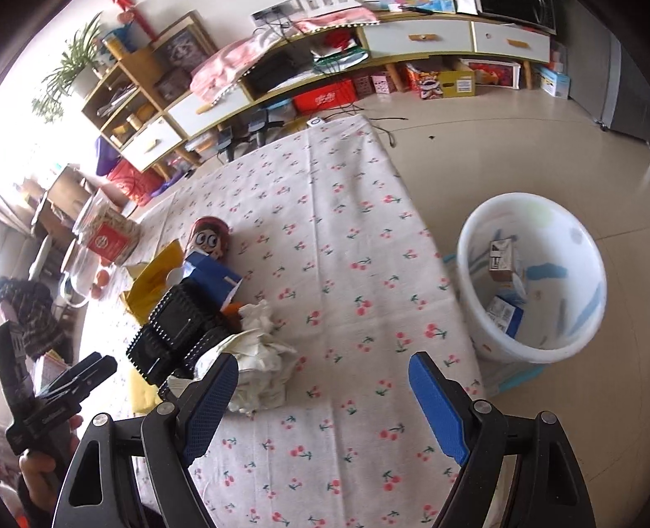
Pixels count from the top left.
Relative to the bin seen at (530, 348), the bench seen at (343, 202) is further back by 126 mm.
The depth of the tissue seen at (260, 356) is 167 mm.
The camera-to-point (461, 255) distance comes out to 225 mm.
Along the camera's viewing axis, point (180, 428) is 58 mm out.
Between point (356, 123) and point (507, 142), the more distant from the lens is point (507, 142).
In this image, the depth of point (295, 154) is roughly 367 mm.
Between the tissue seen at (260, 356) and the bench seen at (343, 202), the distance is 192 mm.
